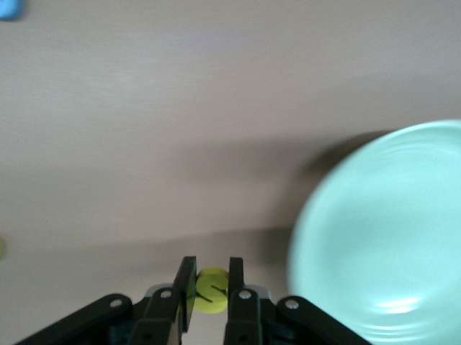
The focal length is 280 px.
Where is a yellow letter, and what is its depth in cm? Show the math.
Location: (210, 291)
Edge pixels: (210, 313), (212, 267)
Span in the image = sqrt((212 - 210)^2 + (313 - 267)^2) = 46 px
Real span: about 2.6 cm
Depth = focal length * real span / span in the image = 280 * 2.6 / 46 = 15.8 cm
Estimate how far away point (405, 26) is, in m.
0.195
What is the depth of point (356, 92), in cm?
20.2
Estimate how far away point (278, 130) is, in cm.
20.6
